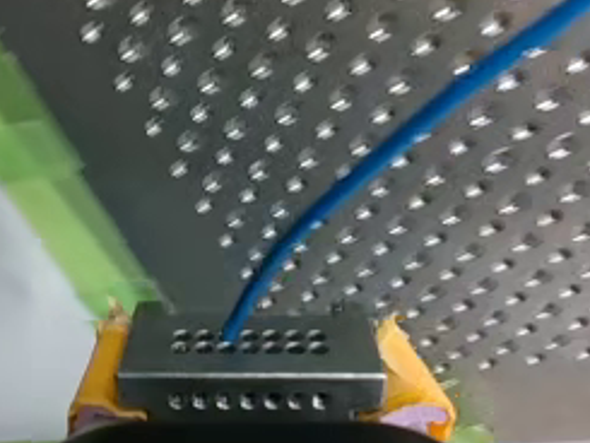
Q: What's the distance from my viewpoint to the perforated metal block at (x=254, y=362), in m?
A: 0.109 m
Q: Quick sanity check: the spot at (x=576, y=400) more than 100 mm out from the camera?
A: yep
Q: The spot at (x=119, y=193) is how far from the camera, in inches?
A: 11.4 in
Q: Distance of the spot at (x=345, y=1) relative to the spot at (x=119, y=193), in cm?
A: 12.2 cm
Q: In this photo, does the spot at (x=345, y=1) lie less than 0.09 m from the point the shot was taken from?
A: nope
